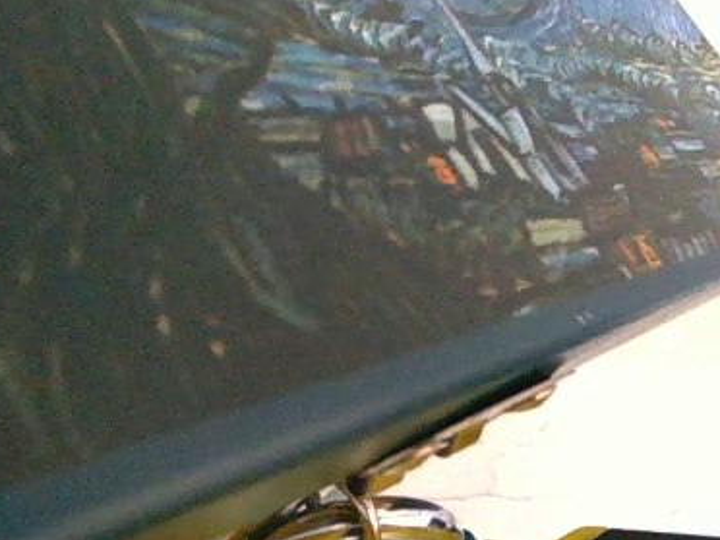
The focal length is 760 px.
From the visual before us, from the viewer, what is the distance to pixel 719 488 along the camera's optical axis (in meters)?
0.43

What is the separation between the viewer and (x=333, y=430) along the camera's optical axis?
62 millimetres

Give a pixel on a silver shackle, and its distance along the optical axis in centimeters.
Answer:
(366, 527), 7.9 centimeters

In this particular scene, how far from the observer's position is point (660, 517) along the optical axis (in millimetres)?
368

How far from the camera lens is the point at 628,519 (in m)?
0.34

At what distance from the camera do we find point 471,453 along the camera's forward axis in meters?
0.26

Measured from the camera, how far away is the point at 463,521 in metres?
0.25

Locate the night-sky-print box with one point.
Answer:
[246,136]

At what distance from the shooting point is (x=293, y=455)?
60 mm

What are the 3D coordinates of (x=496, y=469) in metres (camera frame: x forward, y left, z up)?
(0.267, -0.049, -0.071)

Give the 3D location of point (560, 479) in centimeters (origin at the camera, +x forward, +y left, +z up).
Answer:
(29.9, -8.0, -8.4)

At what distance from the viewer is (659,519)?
366mm
